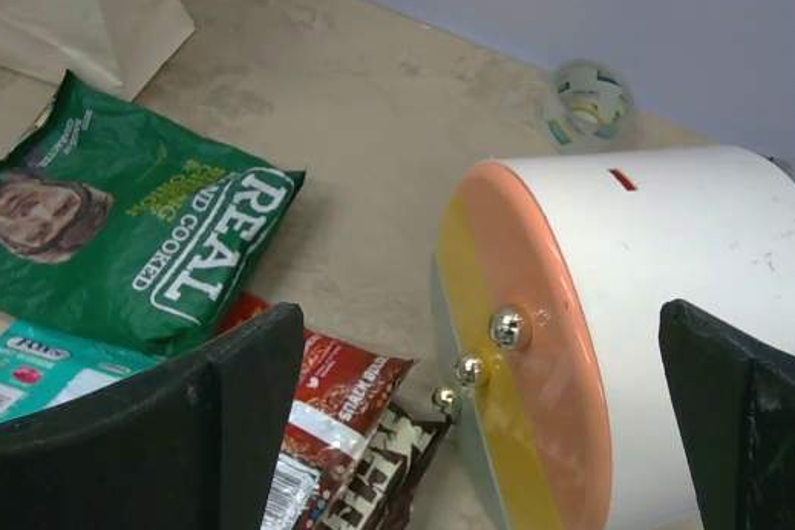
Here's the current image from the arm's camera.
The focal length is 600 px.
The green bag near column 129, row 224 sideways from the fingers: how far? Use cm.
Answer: 26.8 left
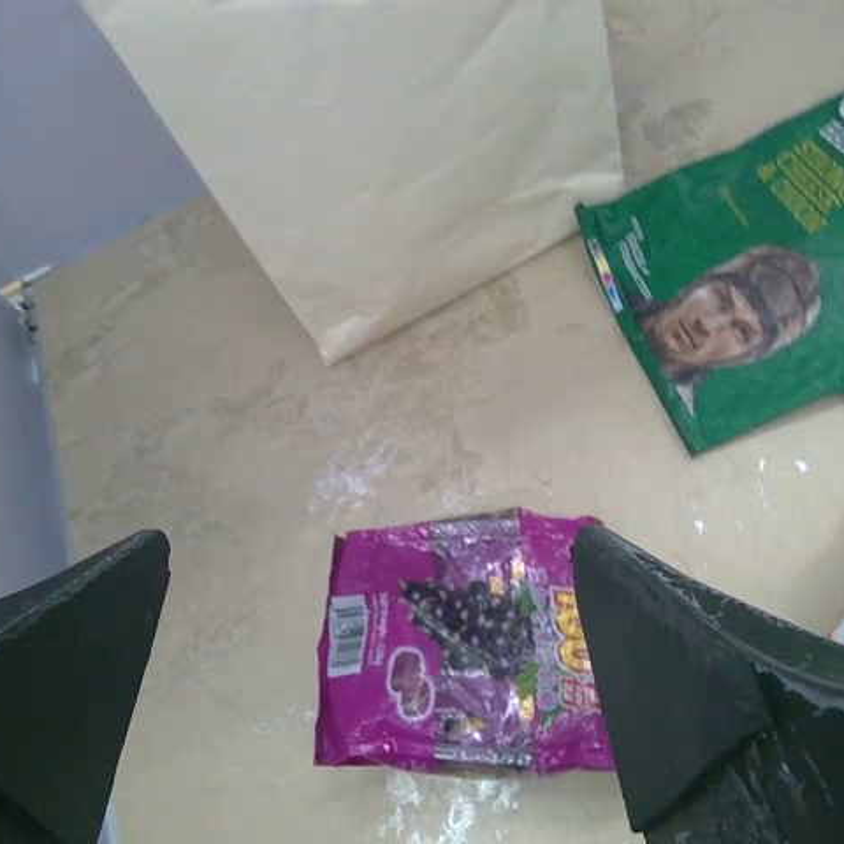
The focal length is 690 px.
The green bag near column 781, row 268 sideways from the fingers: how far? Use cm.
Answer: 25.5 right
